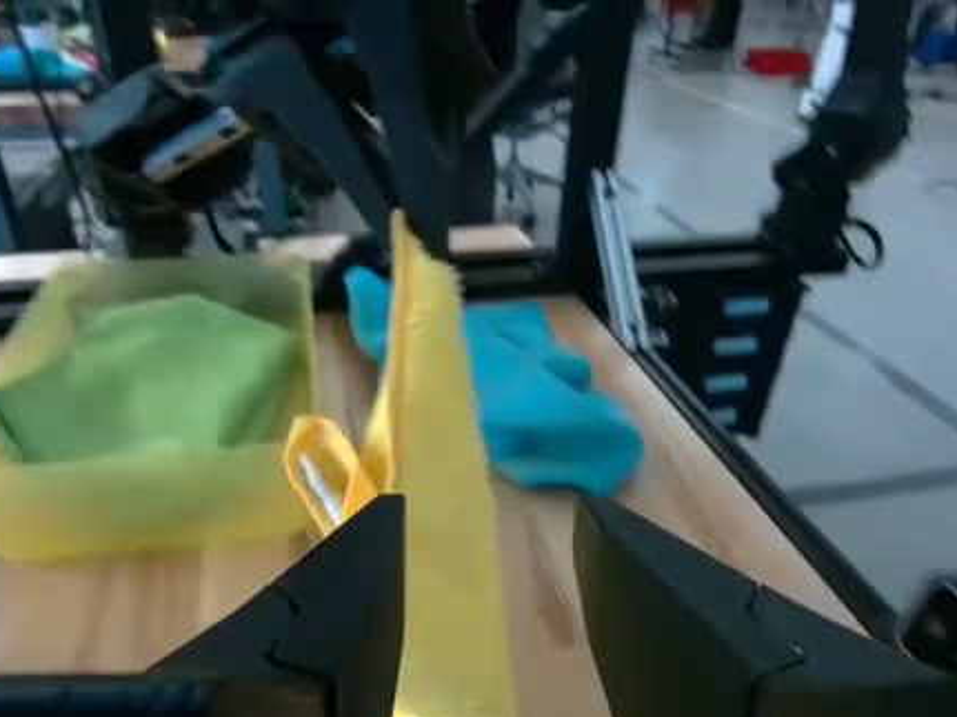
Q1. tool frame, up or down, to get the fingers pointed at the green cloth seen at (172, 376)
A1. Down

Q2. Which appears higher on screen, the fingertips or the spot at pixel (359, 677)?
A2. The fingertips

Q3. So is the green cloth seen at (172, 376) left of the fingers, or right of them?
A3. Left

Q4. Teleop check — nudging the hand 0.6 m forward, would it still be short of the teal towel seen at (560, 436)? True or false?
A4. False

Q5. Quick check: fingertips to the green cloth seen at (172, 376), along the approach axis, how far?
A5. Roughly 0.346 m

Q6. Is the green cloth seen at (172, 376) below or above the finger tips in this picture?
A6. Above

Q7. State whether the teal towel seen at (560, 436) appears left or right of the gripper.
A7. Right

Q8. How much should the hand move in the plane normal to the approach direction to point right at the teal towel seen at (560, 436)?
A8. Right 0.063 m, then down 0.107 m

